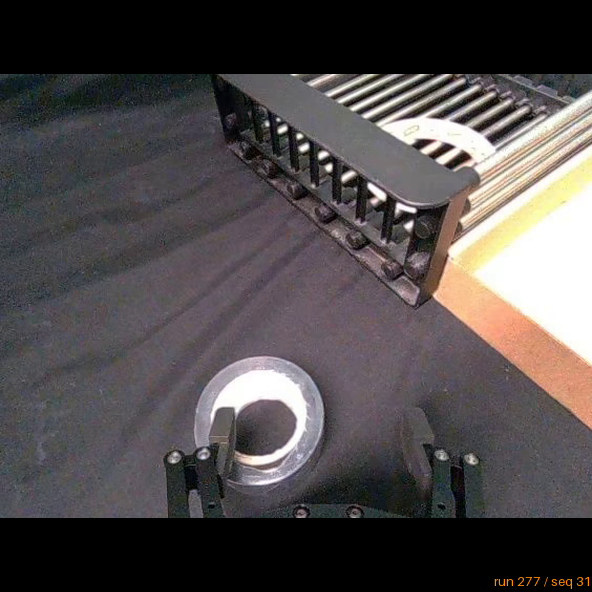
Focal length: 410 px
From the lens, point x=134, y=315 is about 25.5 centimeters away.
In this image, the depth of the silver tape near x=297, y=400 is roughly 19.0 centimeters.
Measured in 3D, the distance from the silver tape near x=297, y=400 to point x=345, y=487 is 4.5 centimeters.
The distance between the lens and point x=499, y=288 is 23.9 centimeters.
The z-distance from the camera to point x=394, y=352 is 22.3 centimeters.
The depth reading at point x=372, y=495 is 18.4 centimeters.
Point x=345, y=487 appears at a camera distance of 18.6 centimeters.
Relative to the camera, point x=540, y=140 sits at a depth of 20.8 centimeters.
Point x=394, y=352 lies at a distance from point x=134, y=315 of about 15.7 centimeters.
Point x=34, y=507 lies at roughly 19.5 centimeters from the camera.
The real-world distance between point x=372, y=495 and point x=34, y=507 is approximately 15.8 centimeters.
